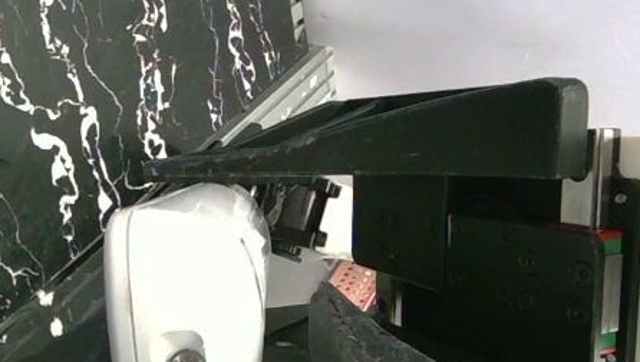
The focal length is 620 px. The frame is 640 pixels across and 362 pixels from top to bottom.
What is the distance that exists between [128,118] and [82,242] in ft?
0.374

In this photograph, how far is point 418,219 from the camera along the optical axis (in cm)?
19.9

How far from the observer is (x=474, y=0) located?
718mm

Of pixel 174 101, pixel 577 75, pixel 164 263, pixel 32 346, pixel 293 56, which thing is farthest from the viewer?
pixel 293 56

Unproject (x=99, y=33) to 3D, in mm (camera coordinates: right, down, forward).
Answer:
(-176, -117, 481)

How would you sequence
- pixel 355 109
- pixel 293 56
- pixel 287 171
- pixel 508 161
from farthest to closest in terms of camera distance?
1. pixel 293 56
2. pixel 355 109
3. pixel 287 171
4. pixel 508 161

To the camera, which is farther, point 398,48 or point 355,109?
point 398,48

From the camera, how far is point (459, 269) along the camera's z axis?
186mm

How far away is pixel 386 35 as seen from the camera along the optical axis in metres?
0.788

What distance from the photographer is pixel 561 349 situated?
0.160m

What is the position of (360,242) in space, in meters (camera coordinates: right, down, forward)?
(0.014, 0.022, 0.226)

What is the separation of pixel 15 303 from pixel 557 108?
43.5 centimetres

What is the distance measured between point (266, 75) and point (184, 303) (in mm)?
653

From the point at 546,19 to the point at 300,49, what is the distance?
0.284m

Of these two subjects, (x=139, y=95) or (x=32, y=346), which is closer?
(x=32, y=346)

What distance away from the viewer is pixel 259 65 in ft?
2.325

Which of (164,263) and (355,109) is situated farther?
(355,109)

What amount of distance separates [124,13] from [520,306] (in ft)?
1.413

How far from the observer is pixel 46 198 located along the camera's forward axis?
0.462 metres

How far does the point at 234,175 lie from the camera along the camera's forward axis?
0.180 meters

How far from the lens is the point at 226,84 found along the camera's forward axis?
65.5cm

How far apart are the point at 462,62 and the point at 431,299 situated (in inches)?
23.87

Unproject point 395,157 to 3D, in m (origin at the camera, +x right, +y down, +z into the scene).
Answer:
(0.019, -0.006, 0.167)
